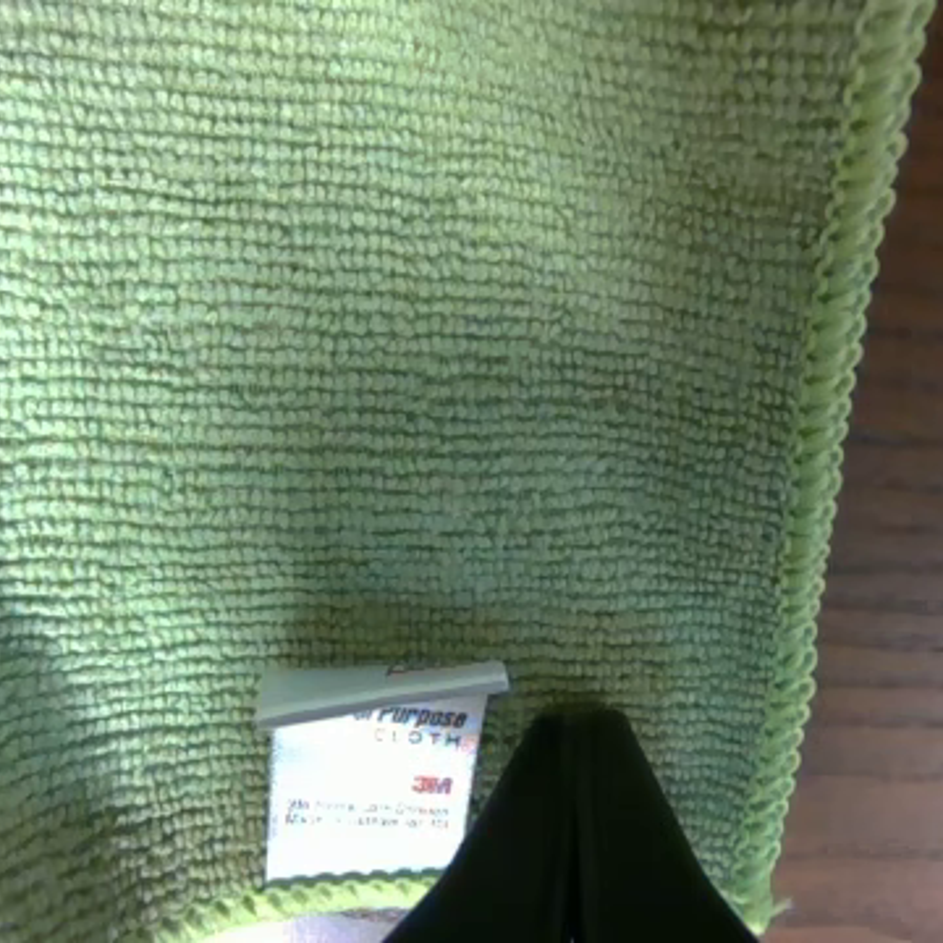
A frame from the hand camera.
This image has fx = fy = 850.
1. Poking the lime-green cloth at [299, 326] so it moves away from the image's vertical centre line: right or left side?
Right
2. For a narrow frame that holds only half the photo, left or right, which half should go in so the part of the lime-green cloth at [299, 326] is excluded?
Right
